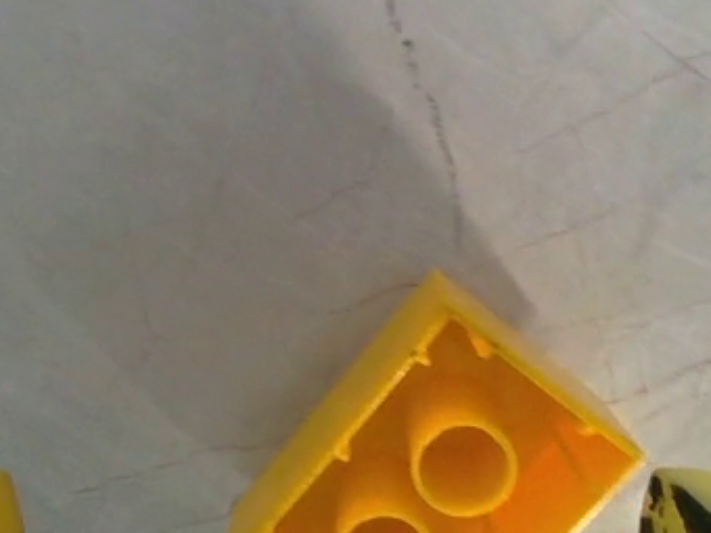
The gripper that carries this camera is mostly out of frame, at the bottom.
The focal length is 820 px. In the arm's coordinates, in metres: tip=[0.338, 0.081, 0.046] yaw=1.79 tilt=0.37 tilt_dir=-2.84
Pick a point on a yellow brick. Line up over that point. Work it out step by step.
Yellow brick: at (421, 502)
Where the gripper would land: (332, 466)
Offset right in the image ≈ 0.012 m
Offset up in the image ≈ -0.007 m
Image right, in the arm's axes = (cos(yaw), sin(yaw)) = (cos(1.79), sin(1.79)) = (-0.217, 0.976)
Image up, in the arm's axes = (-sin(yaw), cos(yaw)) = (-0.976, -0.217)
Move = offset right * image right + offset up * image up = 0.012 * (-0.217, 0.976) + (-0.007) * (-0.976, -0.217) = (0.004, 0.013) m
Goal = tip + move = (0.338, 0.081) + (0.004, 0.013) = (0.342, 0.094) m
Distance to move = sqrt(0.004^2 + 0.013^2) = 0.014 m
Lined up already (within 0.02 m)? 0.014 < 0.02, so yes
